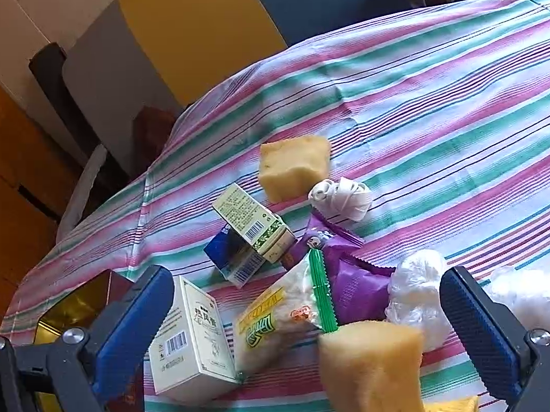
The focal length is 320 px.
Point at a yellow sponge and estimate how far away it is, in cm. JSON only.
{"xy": [292, 165], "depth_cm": 30.1}
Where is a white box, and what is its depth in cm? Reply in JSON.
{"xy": [191, 362], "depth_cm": 18.5}
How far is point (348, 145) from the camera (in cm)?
33.0
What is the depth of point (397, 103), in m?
0.333
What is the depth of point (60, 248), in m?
0.570
